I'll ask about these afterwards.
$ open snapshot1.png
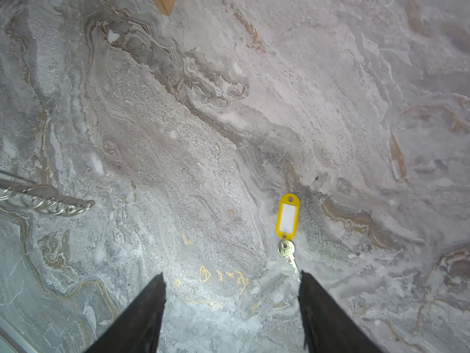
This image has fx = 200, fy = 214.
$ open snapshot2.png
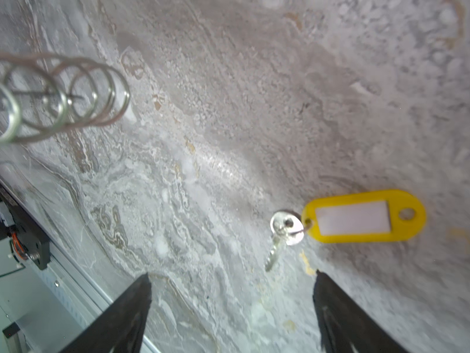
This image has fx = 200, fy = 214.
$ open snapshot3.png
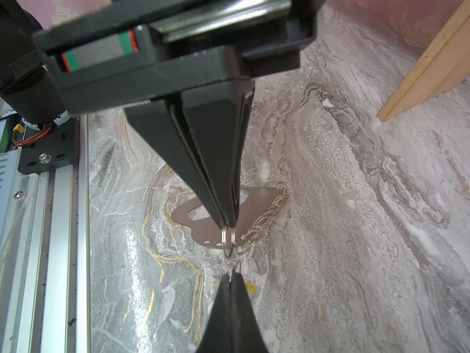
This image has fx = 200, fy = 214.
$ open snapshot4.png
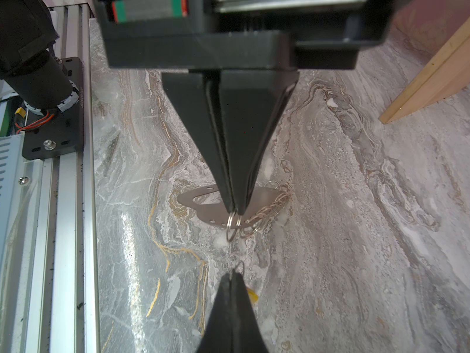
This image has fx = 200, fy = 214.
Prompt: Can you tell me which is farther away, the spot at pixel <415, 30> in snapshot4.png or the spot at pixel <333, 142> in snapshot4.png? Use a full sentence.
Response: From the camera's viewpoint, the farther of the spot at pixel <415, 30> in snapshot4.png and the spot at pixel <333, 142> in snapshot4.png is the spot at pixel <415, 30> in snapshot4.png.

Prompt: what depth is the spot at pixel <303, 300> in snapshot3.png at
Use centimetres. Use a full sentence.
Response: The camera is separated from the spot at pixel <303, 300> in snapshot3.png by 20 cm.

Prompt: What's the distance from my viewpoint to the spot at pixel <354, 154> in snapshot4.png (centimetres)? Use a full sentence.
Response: The camera sees the spot at pixel <354, 154> in snapshot4.png at a depth of 30 cm.

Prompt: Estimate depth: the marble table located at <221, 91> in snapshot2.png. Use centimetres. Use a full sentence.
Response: The z-distance from the camera to the marble table located at <221, 91> in snapshot2.png is 11 cm.

